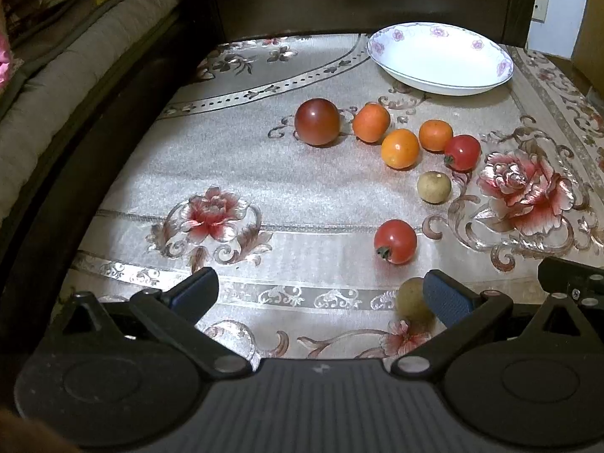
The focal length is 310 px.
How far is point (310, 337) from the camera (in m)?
0.17
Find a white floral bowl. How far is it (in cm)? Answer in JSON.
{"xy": [440, 58], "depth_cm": 35.5}
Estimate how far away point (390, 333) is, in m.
0.17
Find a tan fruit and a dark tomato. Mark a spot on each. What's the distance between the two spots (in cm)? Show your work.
Tan fruit: pixel (413, 300), depth ~ 16.4 cm
Dark tomato: pixel (317, 121), depth ~ 25.7 cm
Gap across the image ~ 13.3 cm
Depth gap = 25.7 - 16.4 = 9.3 cm
Total distance = sqrt(gap across the image**2 + depth gap**2) = sqrt(13.3**2 + 9.3**2) = 16.2 cm
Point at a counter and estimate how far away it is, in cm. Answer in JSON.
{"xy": [276, 176], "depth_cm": 25.8}
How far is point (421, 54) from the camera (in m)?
0.36
